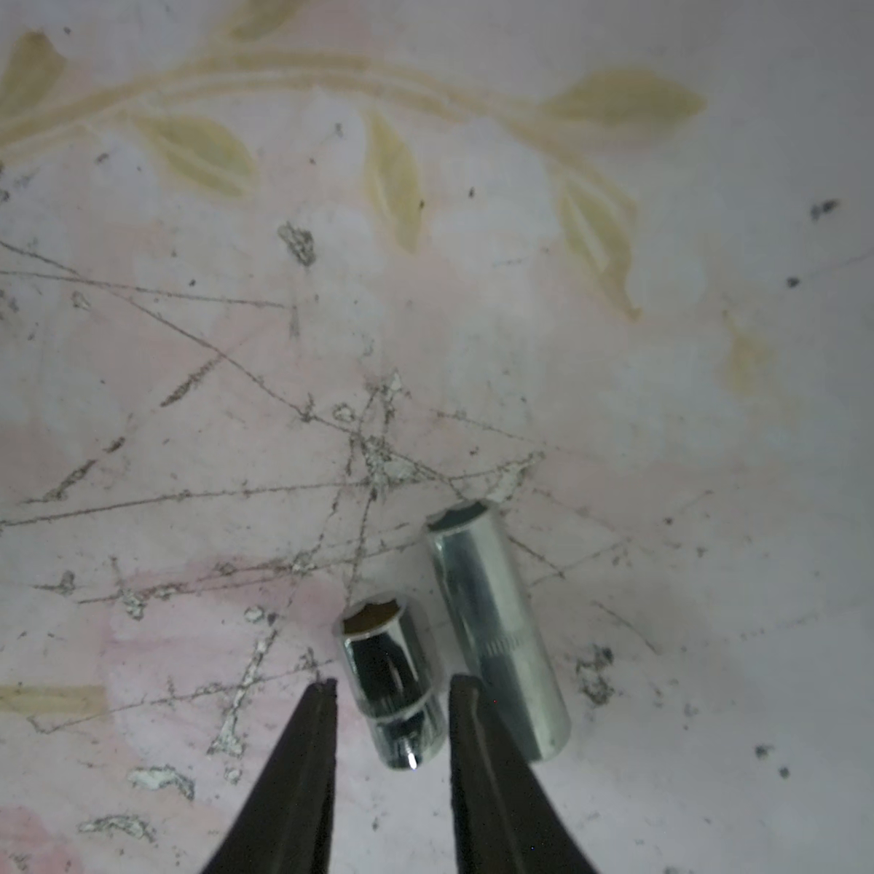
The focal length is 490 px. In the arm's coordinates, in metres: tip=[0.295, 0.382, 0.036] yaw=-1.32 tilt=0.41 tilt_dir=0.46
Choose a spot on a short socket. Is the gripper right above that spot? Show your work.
Short socket: at (388, 682)
Where the gripper would land: (392, 692)
Gap right in the image ≈ 0.000 m
Gap up in the image ≈ 0.002 m
Image right, in the arm's axes = (cos(yaw), sin(yaw)) = (cos(-1.32), sin(-1.32)) = (0.248, -0.969)
Image up, in the arm's axes = (-sin(yaw), cos(yaw)) = (0.969, 0.248)
Move = gap right × image right + gap up × image up = 0.000 × (0.248, -0.969) + 0.002 × (0.969, 0.248) = (0.002, 0.000) m
Goal = tip + move = (0.295, 0.382) + (0.002, 0.000) = (0.297, 0.382) m
Length of the move = √(0.002² + 0.000²) = 0.002 m
Lined up (within 0.02 m)? 0.002 < 0.02, so yes
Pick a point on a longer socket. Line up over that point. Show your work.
Longer socket: at (497, 636)
Where the gripper would land: (392, 692)
Gap right in the image ≈ 0.021 m
Gap up in the image ≈ 0.012 m
Image right, in the arm's axes = (cos(yaw), sin(yaw)) = (cos(-1.32), sin(-1.32)) = (0.248, -0.969)
Image up, in the arm's axes = (-sin(yaw), cos(yaw)) = (0.969, 0.248)
Move = gap right × image right + gap up × image up = 0.021 × (0.248, -0.969) + 0.012 × (0.969, 0.248) = (0.017, -0.017) m
Goal = tip + move = (0.295, 0.382) + (0.017, -0.017) = (0.312, 0.365) m
Length of the move = √(0.017² + (-0.017)²) = 0.024 m
Lined up already (within 0.02 m)? 0.024 ≥ 0.02, so no
